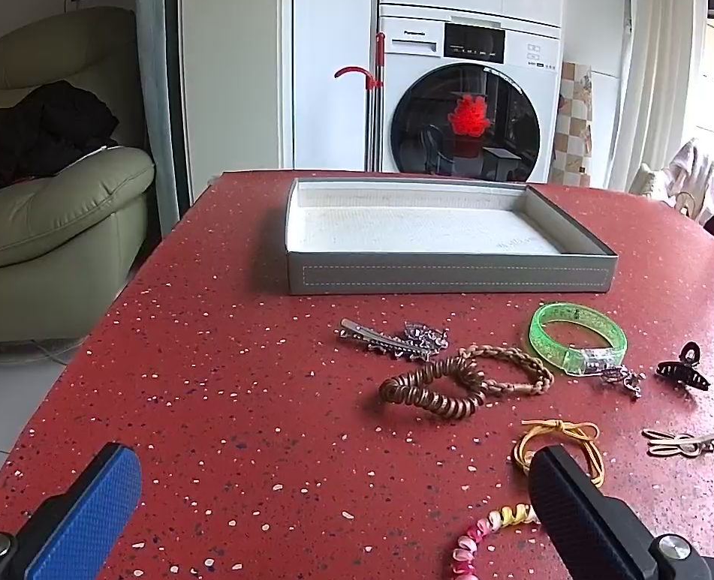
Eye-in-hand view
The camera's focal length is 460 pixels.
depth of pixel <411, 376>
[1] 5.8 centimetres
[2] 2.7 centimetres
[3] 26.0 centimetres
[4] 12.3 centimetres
[3] 26.0 centimetres

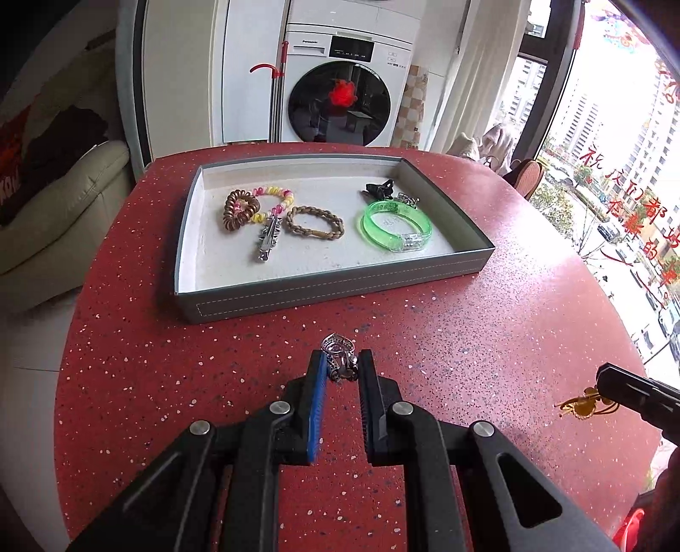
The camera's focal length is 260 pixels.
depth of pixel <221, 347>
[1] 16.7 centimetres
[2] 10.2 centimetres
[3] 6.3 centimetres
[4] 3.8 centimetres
[1] 16.7 centimetres

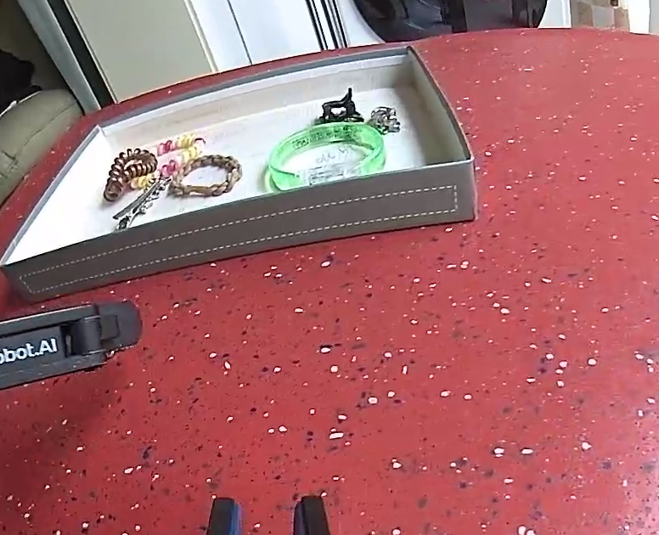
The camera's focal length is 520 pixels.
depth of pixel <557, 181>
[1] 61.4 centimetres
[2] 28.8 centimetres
[2] 28.8 centimetres

